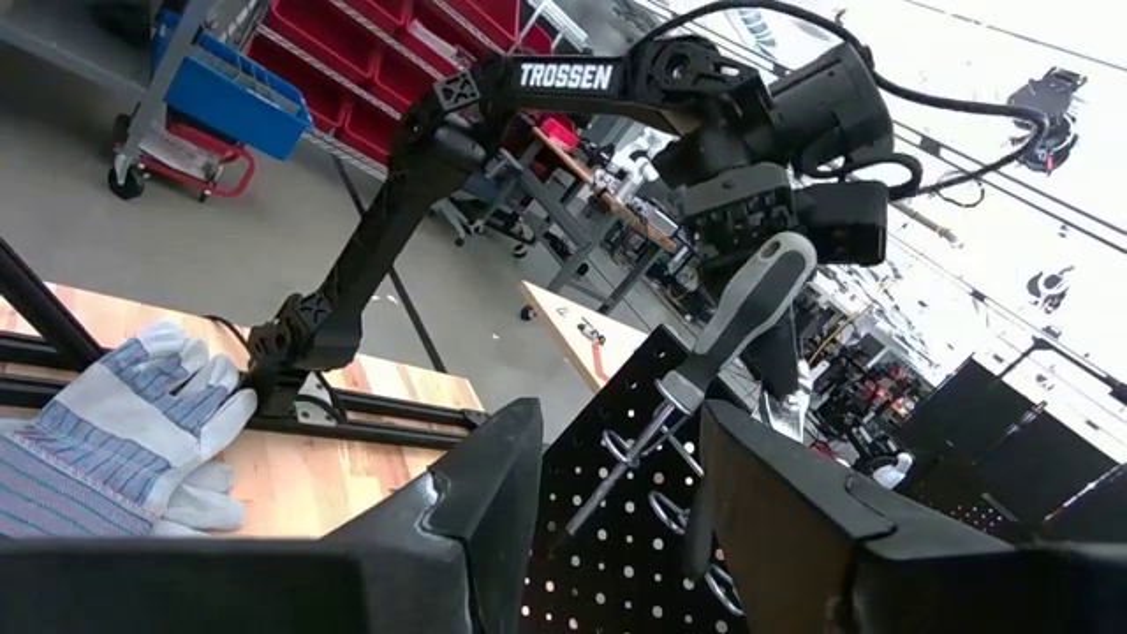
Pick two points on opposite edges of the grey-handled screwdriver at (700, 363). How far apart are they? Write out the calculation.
Actual span ~ 21.3 cm
Edge pixels: (565, 527), (805, 238)
Span in pixels = sqrt((805 - 565)**2 + (527 - 238)**2) = 376 px
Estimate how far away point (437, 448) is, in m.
0.82
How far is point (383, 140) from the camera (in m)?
3.46
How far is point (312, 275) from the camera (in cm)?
250.9
